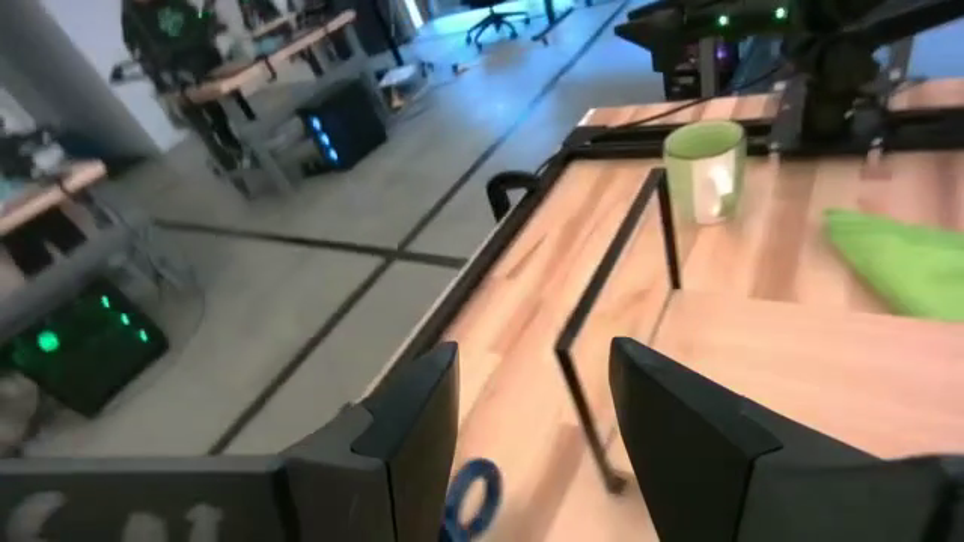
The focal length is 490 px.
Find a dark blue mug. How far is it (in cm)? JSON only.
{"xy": [479, 468], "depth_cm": 37.2}
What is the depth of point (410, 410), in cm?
7.2
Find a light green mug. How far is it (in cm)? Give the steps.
Location: (704, 148)
Edge pixels: (704, 122), (704, 223)
Size in pixels = 223 - 122 = 101 px
Actual size ≈ 11.8 cm
Distance from the camera = focal length × actual size / size in pixels = 490 × 11.8 / 101 = 57.2 cm
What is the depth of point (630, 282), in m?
0.573
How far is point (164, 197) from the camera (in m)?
4.500
